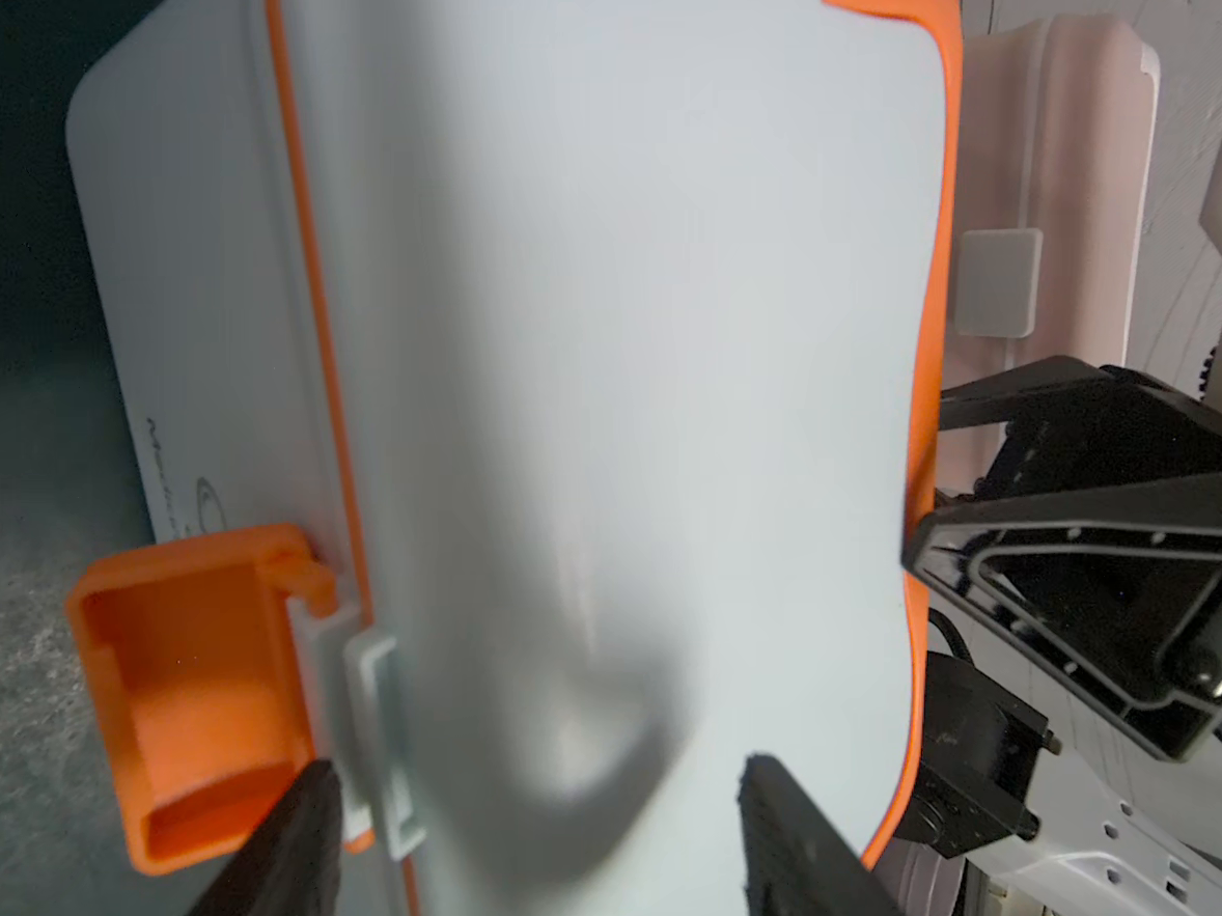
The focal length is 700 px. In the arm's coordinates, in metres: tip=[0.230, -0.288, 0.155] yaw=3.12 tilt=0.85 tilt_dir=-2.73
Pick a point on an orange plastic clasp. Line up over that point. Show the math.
Orange plastic clasp: pixel (190, 706)
Where the gripper would land: (538, 808)
Offset right in the image ~ -0.028 m
Offset up in the image ~ 0.007 m
Image right, in the arm's axes = (cos(yaw), sin(yaw)) = (cos(3.12), sin(3.12)) = (-1.000, 0.022)
Image up, in the arm's axes = (-sin(yaw), cos(yaw)) = (-0.022, -1.000)
Move = offset right * image right + offset up * image up = -0.028 * (-1.000, 0.022) + 0.007 * (-0.022, -1.000) = (0.028, -0.008) m
Goal = tip + move = (0.230, -0.288) + (0.028, -0.008) = (0.258, -0.296) m
Distance to move = sqrt(0.028**2 + (-0.008)**2) = 0.029 m
Lined up already (within 0.02 m)? 0.029 >= 0.02, so no
